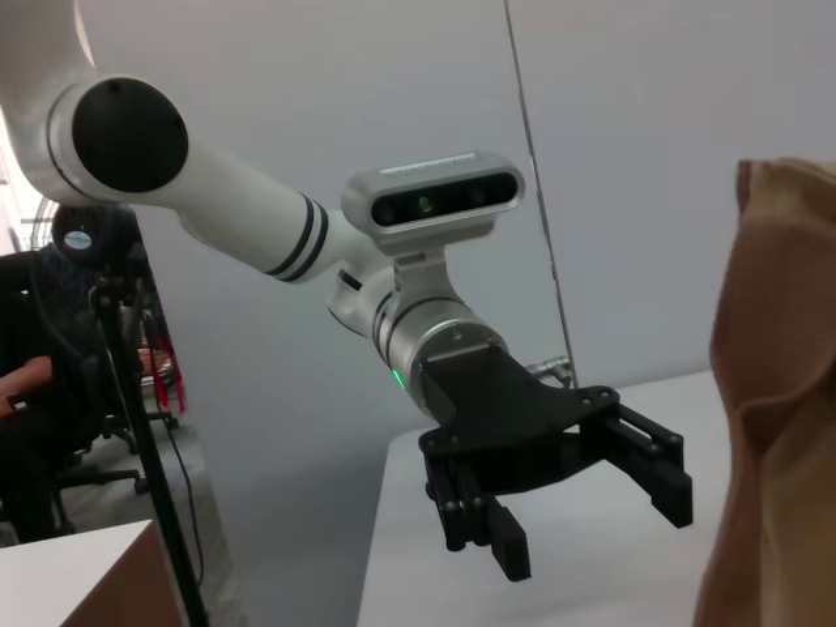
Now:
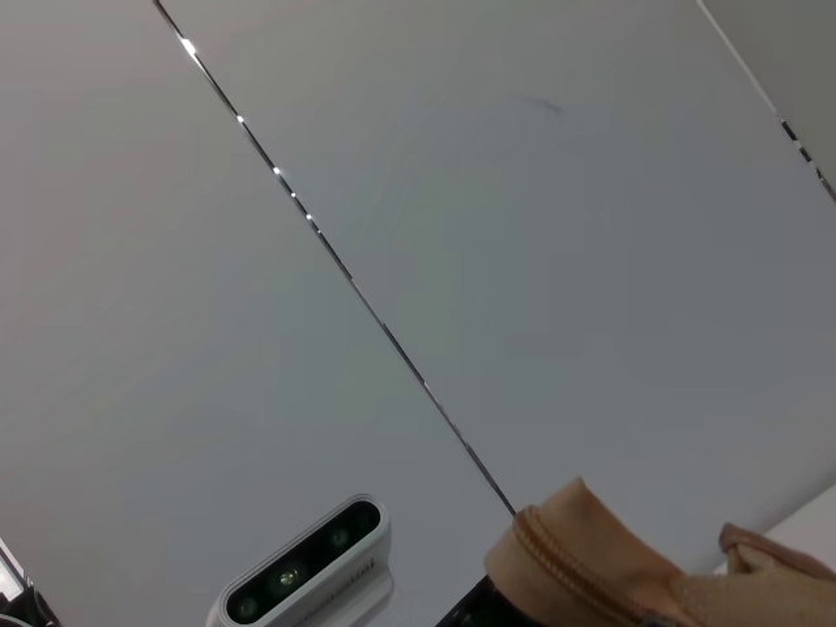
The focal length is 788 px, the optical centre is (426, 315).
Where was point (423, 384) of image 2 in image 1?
[527, 122]
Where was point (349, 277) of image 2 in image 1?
out of view
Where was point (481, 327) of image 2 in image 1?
[599, 91]
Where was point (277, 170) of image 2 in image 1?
out of view
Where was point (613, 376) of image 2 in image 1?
[692, 184]
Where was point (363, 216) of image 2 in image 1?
out of view
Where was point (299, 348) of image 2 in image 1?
[434, 41]
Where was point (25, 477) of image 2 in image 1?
[152, 54]
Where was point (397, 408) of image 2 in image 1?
[496, 133]
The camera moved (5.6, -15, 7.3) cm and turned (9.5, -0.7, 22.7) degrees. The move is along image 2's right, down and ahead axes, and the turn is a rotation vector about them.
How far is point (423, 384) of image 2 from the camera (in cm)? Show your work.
In image 1: (527, 122)
Lens distortion: small
Without the rotation = (527, 122) rotated by (-9.5, 0.7, -22.7) degrees = (479, 228)
Shift in y = 228 - 384 = -156 px
Pixels from centre = 228 - 315 = -87 px
Depth = (focal length * move down - pixels from centre * move ahead) / shift = (788 * (-15) - (-87) * 7.3) / (-156) = (-11820 - (-635.1)) / (-156) = -11184.9 / (-156) = 71.7 cm
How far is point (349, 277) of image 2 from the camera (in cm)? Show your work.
In image 1: out of view, so can't triangulate
Depth by eye ~ 71.7 cm
